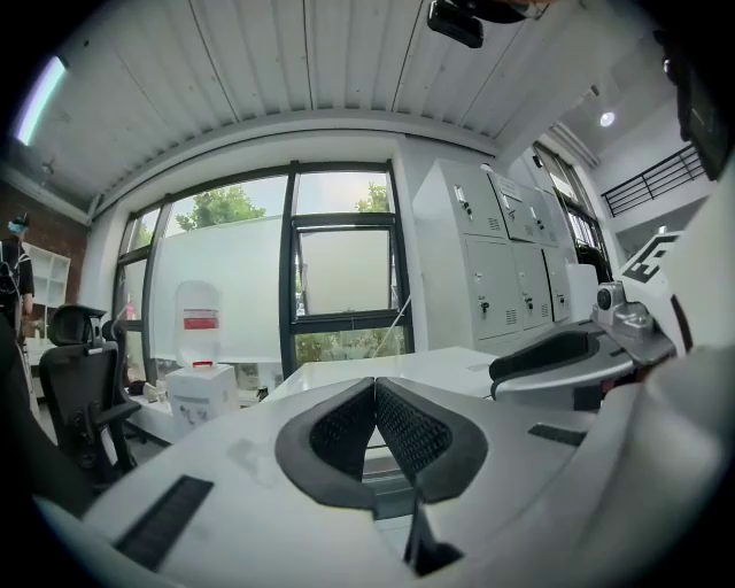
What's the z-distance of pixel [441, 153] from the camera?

I'd say 1.31 m.

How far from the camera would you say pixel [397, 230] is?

Somewhere near 1.39 m.

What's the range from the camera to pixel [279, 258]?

Somewhere near 1.20 m.

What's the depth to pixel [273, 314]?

Roughly 1.24 m from the viewpoint.

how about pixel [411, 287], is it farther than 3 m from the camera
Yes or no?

No.

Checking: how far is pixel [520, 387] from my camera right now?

It's 0.09 m away.

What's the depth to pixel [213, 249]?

I'd estimate 1.23 m.

